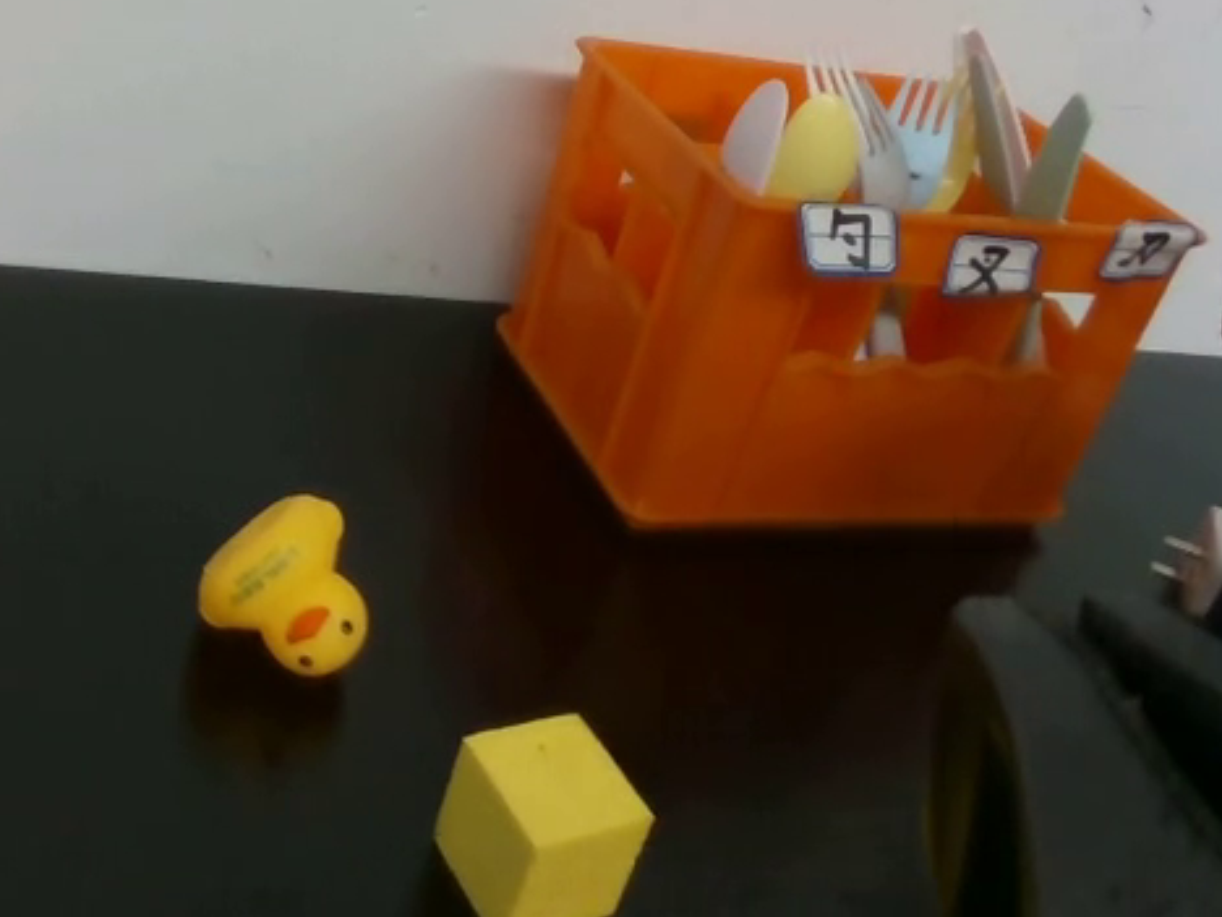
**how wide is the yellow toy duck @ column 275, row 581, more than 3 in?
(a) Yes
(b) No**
(b) No

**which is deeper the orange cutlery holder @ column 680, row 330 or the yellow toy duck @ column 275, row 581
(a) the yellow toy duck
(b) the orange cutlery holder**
(b) the orange cutlery holder

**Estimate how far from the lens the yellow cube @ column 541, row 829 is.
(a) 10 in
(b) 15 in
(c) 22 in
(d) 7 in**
(b) 15 in

